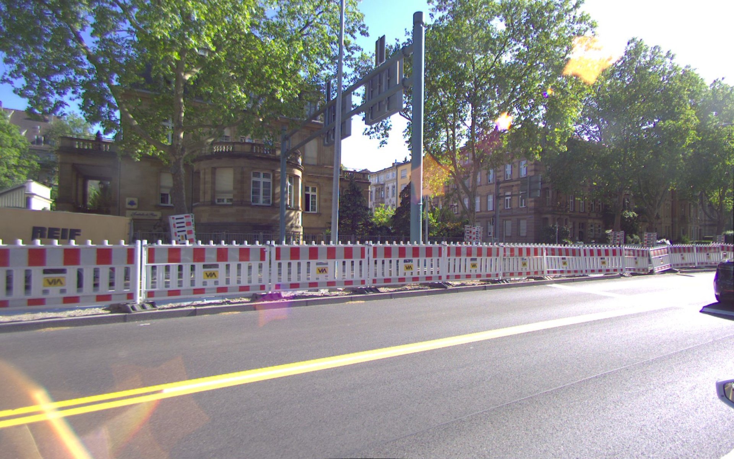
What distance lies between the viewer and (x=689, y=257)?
1748cm

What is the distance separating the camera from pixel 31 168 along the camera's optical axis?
2511 inches

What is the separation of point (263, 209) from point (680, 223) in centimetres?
7522

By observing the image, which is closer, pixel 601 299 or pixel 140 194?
pixel 601 299

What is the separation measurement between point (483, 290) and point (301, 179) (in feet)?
80.7

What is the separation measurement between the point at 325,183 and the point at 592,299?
26.8m

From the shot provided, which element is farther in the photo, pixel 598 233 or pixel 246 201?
pixel 598 233

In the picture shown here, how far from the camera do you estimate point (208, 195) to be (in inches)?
998

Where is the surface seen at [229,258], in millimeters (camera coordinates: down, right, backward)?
(468, -2621, -7057)

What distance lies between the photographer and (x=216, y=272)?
18165 mm

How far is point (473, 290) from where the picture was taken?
31.3ft

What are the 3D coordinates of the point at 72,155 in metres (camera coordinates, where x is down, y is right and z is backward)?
(-4.80, -19.40, -24.58)

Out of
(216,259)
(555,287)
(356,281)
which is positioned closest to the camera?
(216,259)

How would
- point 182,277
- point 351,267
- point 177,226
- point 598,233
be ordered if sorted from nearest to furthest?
point 182,277, point 177,226, point 351,267, point 598,233

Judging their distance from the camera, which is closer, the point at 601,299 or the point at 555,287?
the point at 601,299

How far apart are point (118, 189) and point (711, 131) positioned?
52.4 m

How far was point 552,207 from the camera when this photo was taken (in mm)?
45731

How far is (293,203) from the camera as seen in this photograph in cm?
2852

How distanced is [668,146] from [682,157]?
18.3 feet

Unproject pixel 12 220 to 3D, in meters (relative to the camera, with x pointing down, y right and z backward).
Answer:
(-0.36, -11.60, -12.20)

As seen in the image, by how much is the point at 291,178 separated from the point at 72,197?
1588cm

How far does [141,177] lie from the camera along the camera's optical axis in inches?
1024

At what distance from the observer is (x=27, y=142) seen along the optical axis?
57.0m
